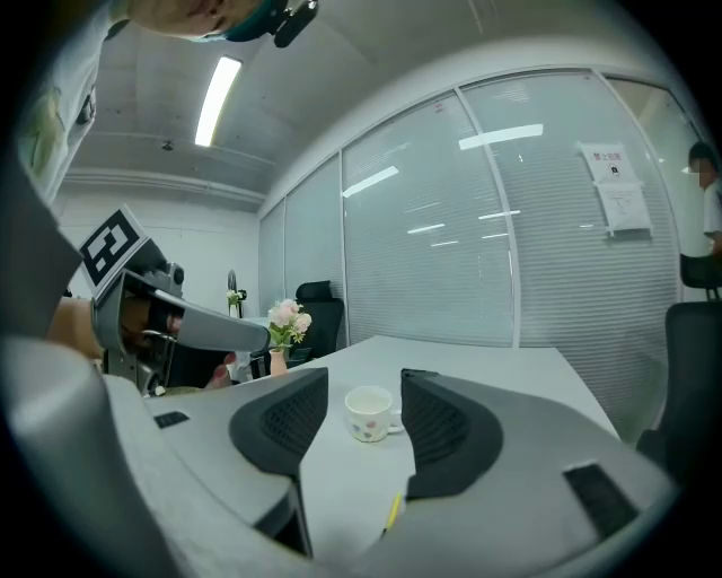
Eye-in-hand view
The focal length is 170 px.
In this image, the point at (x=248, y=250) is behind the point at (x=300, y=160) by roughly 0.9 meters.
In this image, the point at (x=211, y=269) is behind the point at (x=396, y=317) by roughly 1.3 meters.
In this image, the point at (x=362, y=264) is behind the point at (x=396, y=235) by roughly 0.2 meters.
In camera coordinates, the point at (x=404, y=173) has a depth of 1.0 meters.
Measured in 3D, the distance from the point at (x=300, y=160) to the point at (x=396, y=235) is 1.9 meters.
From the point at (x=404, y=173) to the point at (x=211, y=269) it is 3.2 meters.
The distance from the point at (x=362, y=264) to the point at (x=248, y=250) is 2.7 meters.
